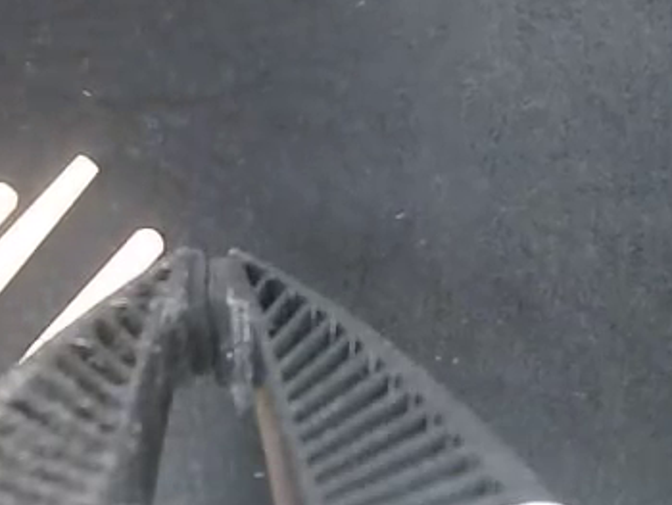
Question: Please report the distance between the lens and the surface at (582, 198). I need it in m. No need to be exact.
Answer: It's 0.18 metres away.

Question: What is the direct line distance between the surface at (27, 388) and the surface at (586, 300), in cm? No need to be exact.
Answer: Estimated: 11 centimetres.

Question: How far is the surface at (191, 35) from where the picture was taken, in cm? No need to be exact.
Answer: Around 17 centimetres.

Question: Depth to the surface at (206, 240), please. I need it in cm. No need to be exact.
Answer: That's 16 centimetres.

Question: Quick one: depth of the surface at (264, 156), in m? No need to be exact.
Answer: Approximately 0.16 metres.

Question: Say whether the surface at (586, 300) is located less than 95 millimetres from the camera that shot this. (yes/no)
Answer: No.

